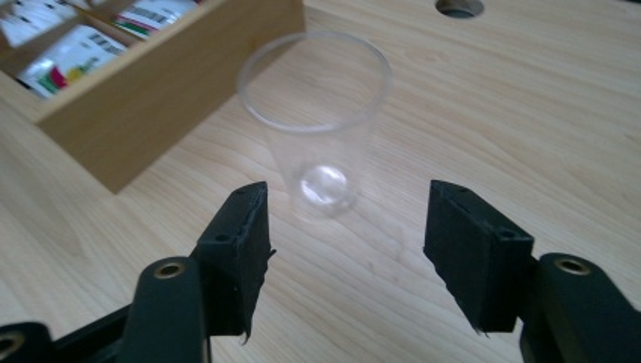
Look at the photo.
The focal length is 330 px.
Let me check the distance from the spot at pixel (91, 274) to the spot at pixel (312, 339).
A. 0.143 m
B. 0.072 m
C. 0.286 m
A
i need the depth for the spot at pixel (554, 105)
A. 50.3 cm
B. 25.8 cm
B
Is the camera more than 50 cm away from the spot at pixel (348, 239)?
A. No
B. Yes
A
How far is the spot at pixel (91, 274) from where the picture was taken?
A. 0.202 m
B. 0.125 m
A
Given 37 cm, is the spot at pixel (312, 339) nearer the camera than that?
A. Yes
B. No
A
